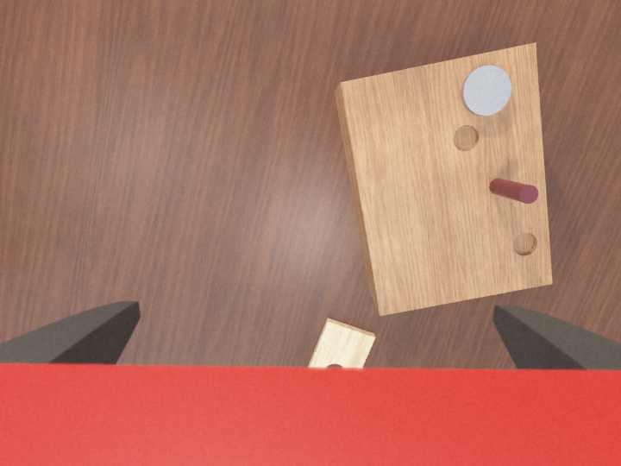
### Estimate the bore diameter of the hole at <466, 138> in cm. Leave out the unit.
2.0

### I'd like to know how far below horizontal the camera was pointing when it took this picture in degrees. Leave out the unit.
77

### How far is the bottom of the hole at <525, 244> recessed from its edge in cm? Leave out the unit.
0.6

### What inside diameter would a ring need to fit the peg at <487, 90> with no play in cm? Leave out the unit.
3.5

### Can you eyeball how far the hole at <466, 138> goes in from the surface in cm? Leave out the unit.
0.6

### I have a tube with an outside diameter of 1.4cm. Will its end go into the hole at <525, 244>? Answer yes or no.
yes

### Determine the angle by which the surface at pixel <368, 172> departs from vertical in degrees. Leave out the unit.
90

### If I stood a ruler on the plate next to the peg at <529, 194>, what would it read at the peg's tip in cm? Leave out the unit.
4.8

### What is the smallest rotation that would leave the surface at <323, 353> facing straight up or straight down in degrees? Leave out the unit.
0

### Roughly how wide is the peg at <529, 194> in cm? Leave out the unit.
1.3

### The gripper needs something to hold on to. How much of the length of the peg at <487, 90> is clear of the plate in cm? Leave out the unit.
0.6

